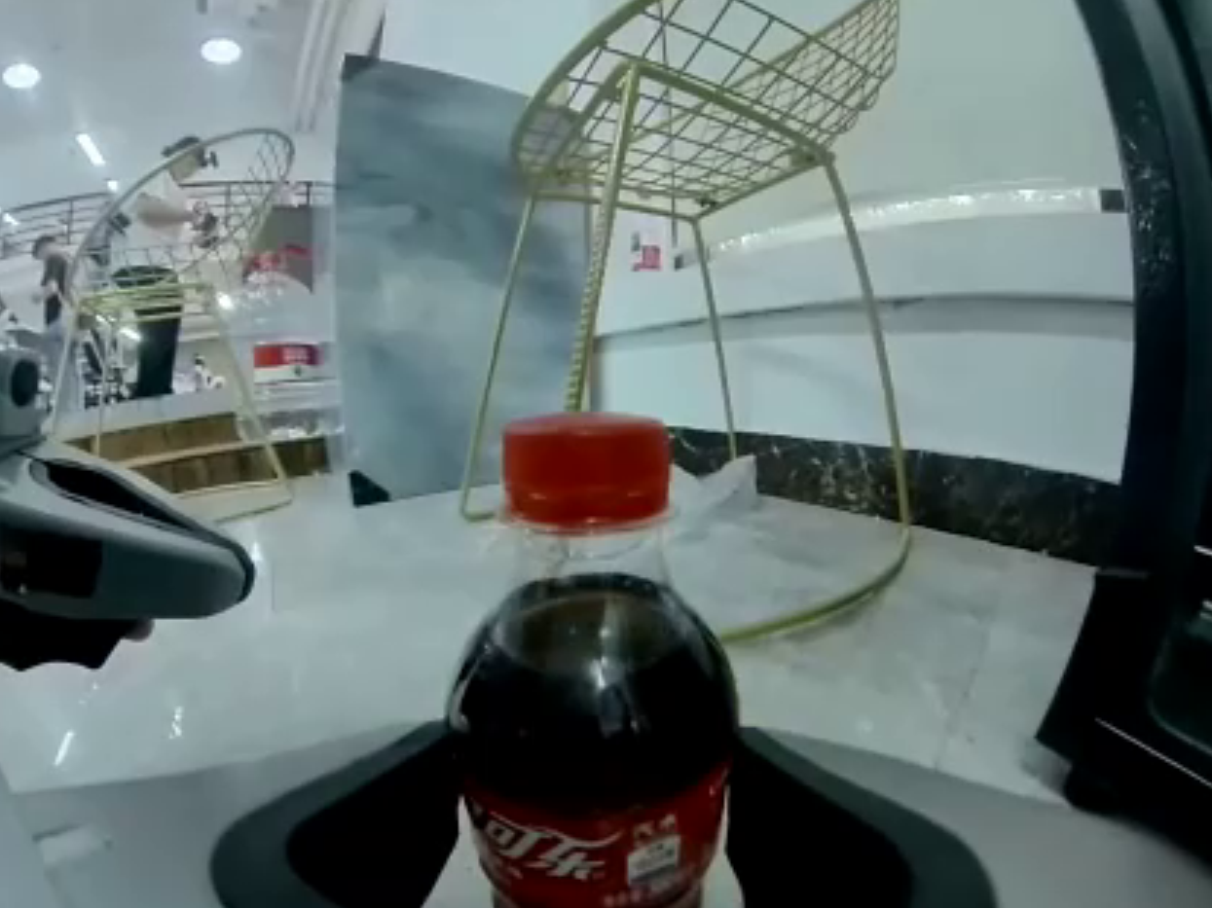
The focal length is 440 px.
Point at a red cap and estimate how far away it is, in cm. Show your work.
Location: (568, 468)
Edges: (503, 470), (667, 470)
Apparent span = 667 - 503 = 164 px
Real span ≈ 3.2 cm
Depth = focal length * real span / apparent span = 440 * 3.2 / 164 = 8.6 cm
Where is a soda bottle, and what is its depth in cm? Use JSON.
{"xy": [594, 716], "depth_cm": 7.9}
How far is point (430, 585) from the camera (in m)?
0.400
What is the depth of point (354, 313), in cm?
64.5
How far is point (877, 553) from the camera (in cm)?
43.5
